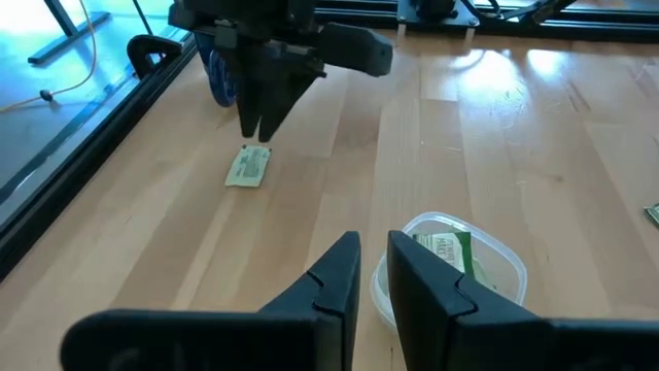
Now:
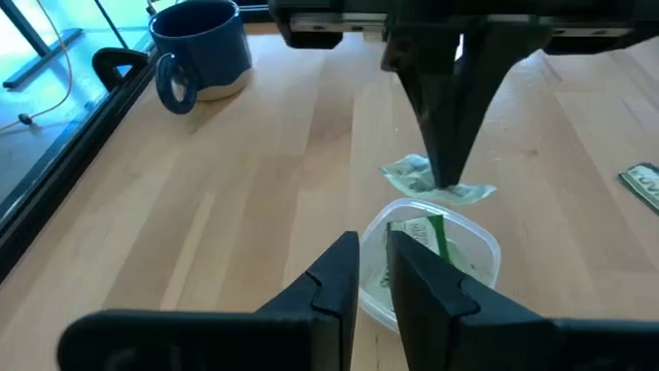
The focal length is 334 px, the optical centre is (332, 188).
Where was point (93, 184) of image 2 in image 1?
[119, 168]
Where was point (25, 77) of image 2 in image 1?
[50, 55]
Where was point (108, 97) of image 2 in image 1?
[139, 84]
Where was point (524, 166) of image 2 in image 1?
[549, 192]
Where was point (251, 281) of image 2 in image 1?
[270, 280]
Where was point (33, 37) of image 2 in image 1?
[62, 17]
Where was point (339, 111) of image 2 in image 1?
[366, 119]
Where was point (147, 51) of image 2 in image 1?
[181, 41]
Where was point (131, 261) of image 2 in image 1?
[152, 247]
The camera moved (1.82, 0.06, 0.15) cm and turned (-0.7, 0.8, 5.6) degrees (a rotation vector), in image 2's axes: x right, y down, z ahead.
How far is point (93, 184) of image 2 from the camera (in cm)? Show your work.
Match in image 1: (119, 168)
Lens distortion: small
Without the rotation = (119, 168) rotated by (0.7, -0.8, -5.6) degrees = (111, 185)
Parallax in x = 111 - 93 = 18 px
Pixels from centre = 111 - 332 = -221 px
Depth = (focal length * move right - pixels from centre * move ahead) / parallax = (334 * 1.82 - (-221) * 0.15) / 18 = (607.88 - (-33.15)) / 18 = 641.03 / 18 = 35.6 cm
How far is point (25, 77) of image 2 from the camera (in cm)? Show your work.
Match in image 1: (50, 55)
Lens distortion: small
Without the rotation = (50, 55) rotated by (0.7, -0.8, -5.6) degrees = (29, 78)
Parallax in x = 29 - 25 = 4 px, too small to triangulate
Estimated depth ≈ 240.8 cm
